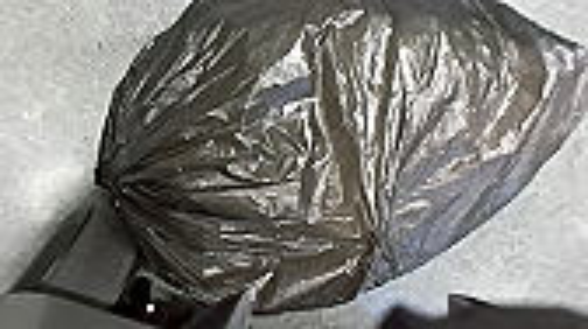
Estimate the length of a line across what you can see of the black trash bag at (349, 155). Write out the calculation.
Real span ≈ 33.0 cm
Opposite edges: (103, 155), (547, 155)
Span in pixels = 547 - 103 = 444 px
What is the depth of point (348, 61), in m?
0.174
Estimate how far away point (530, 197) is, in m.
0.580
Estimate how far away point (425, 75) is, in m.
0.185
